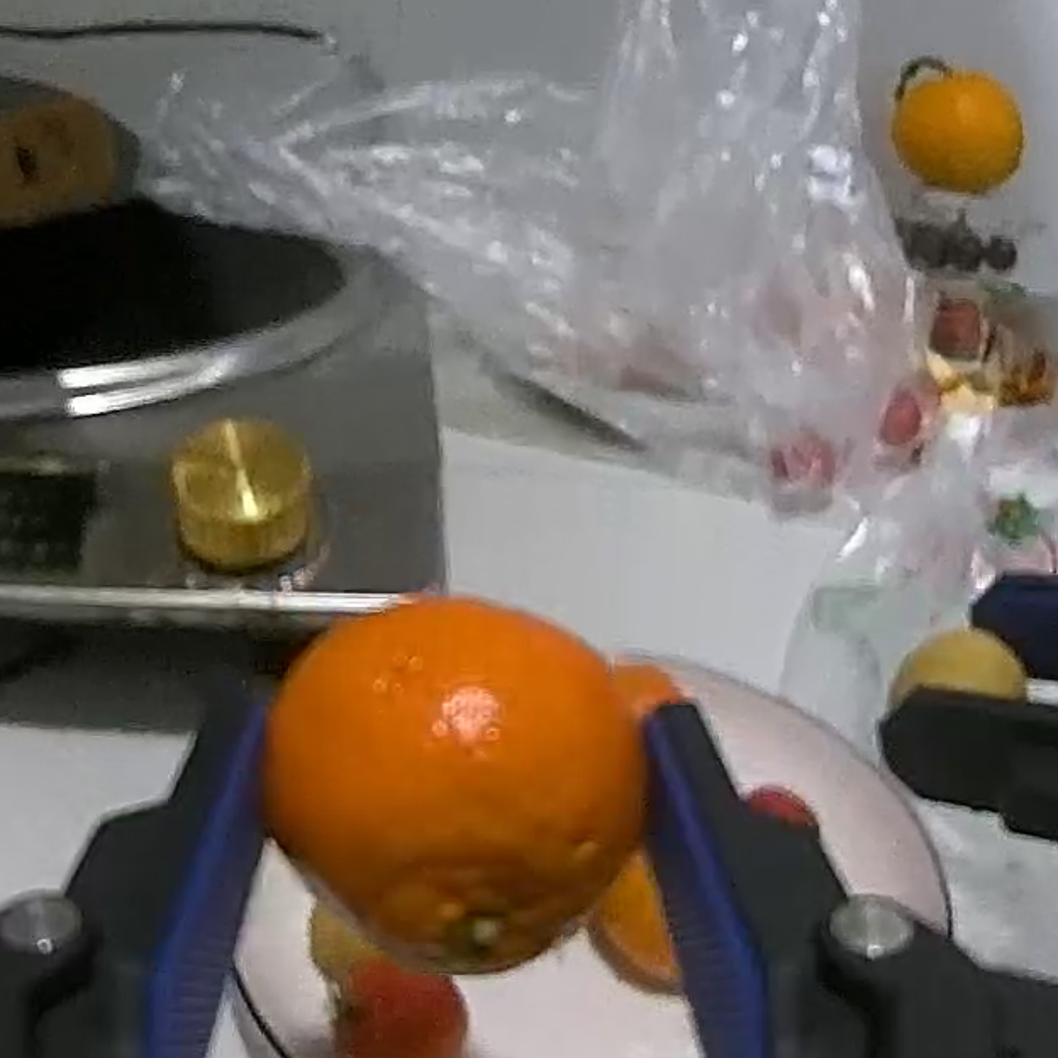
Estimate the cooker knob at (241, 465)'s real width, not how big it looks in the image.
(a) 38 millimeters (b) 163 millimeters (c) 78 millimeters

(a) 38 millimeters

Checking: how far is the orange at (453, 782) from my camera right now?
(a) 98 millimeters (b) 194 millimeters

(a) 98 millimeters

